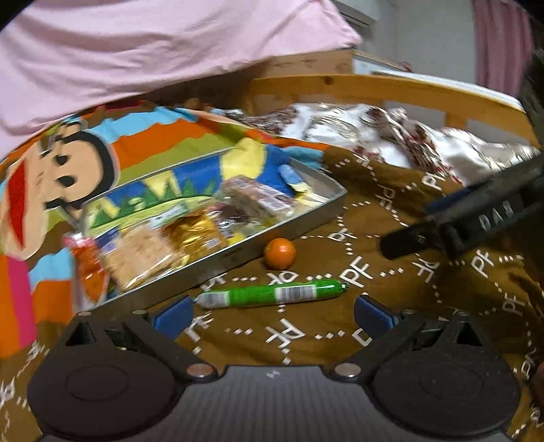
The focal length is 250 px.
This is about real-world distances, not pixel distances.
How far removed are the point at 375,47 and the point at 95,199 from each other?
2495 mm

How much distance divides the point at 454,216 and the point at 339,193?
22.7 centimetres

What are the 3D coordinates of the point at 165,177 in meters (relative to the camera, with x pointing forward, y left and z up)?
(0.414, 0.196, 0.107)

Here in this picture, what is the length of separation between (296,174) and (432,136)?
23.7 cm

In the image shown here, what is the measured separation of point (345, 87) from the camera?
49.7 centimetres

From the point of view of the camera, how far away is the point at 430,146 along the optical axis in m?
0.309

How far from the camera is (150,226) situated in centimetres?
31.2

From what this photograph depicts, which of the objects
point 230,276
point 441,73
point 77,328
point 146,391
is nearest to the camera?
point 146,391

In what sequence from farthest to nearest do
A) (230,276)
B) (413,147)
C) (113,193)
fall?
(113,193) → (413,147) → (230,276)

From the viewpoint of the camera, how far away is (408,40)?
1.740 m

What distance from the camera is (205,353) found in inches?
7.25

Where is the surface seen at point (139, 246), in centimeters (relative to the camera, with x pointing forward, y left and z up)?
(26.8, 15.9, -1.1)

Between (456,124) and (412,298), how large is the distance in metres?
0.384

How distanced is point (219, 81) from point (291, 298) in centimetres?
83.0

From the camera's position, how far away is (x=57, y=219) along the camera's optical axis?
31.0 centimetres

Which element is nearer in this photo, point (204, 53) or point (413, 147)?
point (413, 147)

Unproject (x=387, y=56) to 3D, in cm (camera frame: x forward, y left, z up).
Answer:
(186.1, -112.3, 180.2)

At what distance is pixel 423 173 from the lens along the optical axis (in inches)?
11.12

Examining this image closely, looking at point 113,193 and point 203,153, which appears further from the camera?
point 203,153

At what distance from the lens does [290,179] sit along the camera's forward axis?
39.2 centimetres

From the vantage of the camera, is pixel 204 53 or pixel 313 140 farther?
pixel 204 53

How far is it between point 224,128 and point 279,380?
54.8cm

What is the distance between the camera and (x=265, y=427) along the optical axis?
0.040 m
